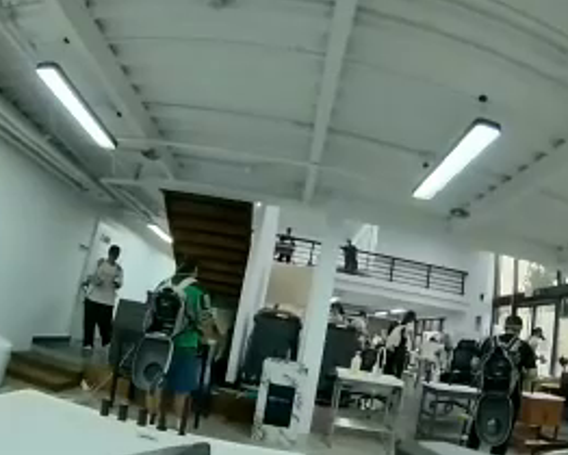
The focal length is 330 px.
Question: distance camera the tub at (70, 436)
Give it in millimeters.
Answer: Somewhere near 992 mm.

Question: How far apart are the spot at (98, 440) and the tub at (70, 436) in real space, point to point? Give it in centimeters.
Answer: Approximately 11.3 cm.

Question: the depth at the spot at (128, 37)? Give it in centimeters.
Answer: Looks like 218.9 cm.

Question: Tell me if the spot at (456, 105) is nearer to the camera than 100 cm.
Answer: No.

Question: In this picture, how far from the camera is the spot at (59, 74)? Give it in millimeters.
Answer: It's 2076 mm away.

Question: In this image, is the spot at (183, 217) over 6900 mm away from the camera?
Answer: No.

